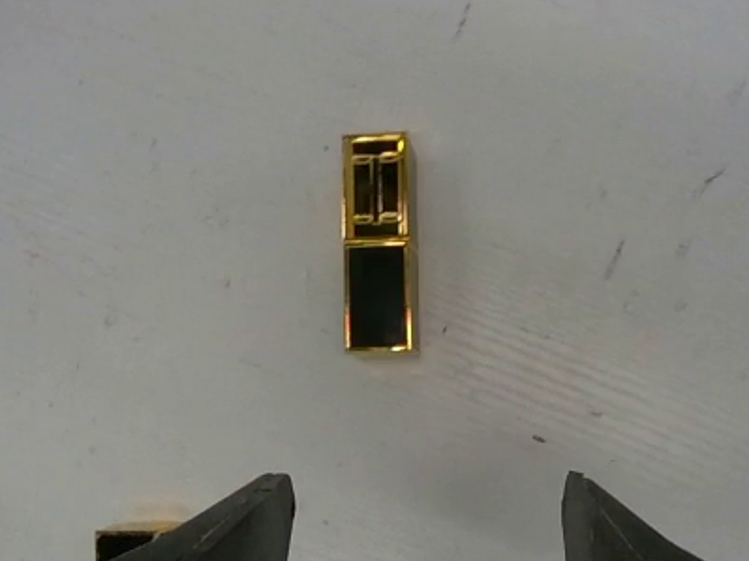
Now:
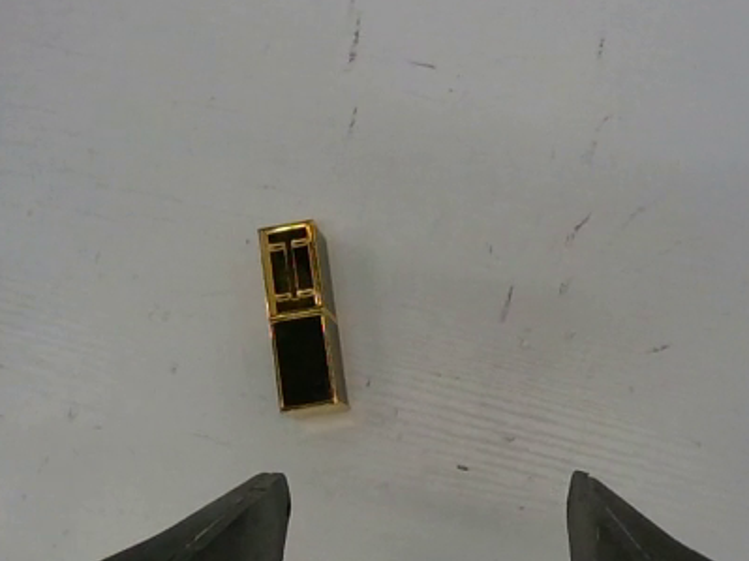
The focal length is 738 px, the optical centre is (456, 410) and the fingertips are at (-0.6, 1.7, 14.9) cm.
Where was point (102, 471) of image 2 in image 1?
[137, 389]
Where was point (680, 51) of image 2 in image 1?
out of view
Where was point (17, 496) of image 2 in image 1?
[43, 403]
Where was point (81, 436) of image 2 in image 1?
[117, 346]
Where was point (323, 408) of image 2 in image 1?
[392, 351]
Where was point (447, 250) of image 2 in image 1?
[555, 187]
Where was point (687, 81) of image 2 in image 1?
out of view
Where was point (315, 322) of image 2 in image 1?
[396, 253]
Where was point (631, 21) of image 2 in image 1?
out of view
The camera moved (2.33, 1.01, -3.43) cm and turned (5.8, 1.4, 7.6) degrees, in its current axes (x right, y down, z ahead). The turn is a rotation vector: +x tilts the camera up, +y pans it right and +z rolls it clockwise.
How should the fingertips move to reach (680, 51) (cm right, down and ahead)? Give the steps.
Match in image 1: out of view, so can't triangulate
Depth ≈ 30.8 cm
Right of the camera ≈ 9.4 cm
Down from the camera ≈ -15.2 cm
From the fingertips = (right, down, depth) − fingertips = (9.4, -15.2, 30.8) − (-0.6, 1.7, 14.9) = (10.0, -16.9, 15.9) cm
Between the fingers? no
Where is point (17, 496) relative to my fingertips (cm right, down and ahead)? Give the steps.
Match in image 1: (43, 403)
Lens distortion: small
Corrected for the turn = (43, 403) rotated by (-5.8, -1.4, -7.6) degrees = (23, 535)
Parallax in y = 535 − 496 = 39 px
Pixels from centre = 535 − 410 = 125 px
Depth = (focal length × move down − pixels from centre × move ahead) ÷ parallax = (738 × 1.01 − 125 × (-3.43)) ÷ 39 = (745.38 − (-428.75)) ÷ 39 = 1174.13 ÷ 39 = 30.1 cm
Right of the camera ≈ -18.2 cm
Down from the camera ≈ 3.5 cm
From the fingertips = (right, down, depth) − fingertips = (-18.2, 3.5, 30.1) − (-0.6, 1.7, 14.9) = (-17.6, 1.8, 15.2) cm
Between the fingers? no
